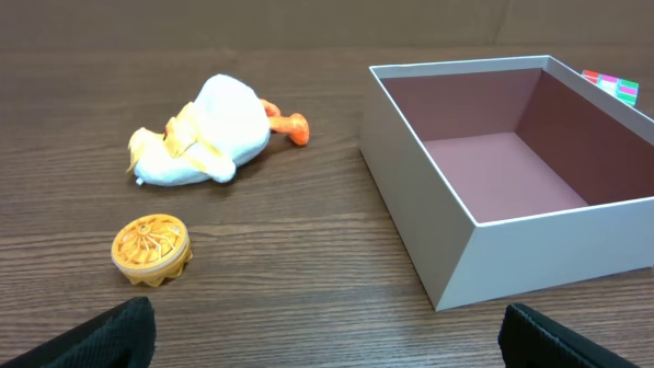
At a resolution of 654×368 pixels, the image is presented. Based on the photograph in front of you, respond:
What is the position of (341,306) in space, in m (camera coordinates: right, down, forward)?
(0.010, 0.085, 0.246)

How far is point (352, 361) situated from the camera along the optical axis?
0.218m

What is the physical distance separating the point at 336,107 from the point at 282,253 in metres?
0.226

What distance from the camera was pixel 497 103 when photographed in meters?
0.369

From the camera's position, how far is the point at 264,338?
228mm

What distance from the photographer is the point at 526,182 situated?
347 mm

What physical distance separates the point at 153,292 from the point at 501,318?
0.799ft

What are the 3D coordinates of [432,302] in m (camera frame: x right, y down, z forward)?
(0.074, 0.084, 0.248)

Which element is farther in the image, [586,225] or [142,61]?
[142,61]

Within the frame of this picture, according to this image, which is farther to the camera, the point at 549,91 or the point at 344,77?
the point at 344,77

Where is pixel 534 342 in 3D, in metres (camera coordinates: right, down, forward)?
(0.047, 0.036, 0.080)

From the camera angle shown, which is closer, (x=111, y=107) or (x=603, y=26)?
(x=111, y=107)

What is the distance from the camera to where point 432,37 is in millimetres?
592

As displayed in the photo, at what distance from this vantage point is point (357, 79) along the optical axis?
50.2cm

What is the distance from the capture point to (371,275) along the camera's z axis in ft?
0.870

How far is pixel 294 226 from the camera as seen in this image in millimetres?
299

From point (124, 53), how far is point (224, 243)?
42.4 cm

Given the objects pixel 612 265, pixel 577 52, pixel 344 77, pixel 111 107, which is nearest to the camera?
pixel 612 265

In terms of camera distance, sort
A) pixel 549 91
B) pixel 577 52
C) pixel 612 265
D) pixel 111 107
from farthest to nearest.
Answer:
pixel 577 52
pixel 111 107
pixel 549 91
pixel 612 265

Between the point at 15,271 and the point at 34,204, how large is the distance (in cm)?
7.3

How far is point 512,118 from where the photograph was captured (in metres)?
0.386

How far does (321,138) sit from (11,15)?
48.8cm

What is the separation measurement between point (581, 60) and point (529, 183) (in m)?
0.372
